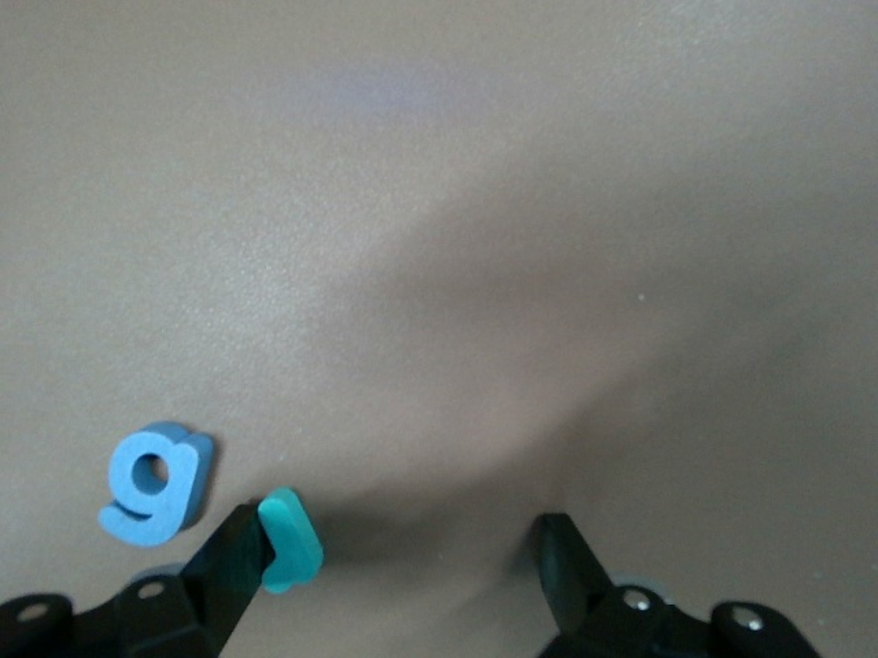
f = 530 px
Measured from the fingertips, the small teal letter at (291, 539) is 1.4 inches away.
